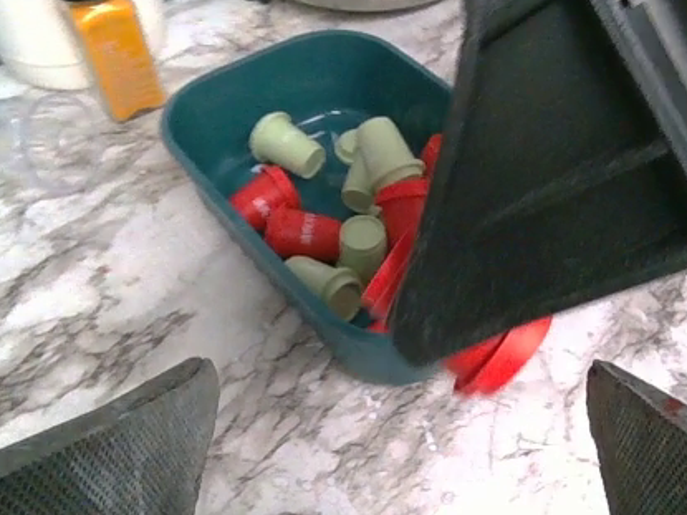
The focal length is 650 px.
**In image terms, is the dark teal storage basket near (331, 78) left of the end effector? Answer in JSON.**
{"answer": true}

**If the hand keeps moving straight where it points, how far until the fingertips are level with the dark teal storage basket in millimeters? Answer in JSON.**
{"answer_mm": 332}

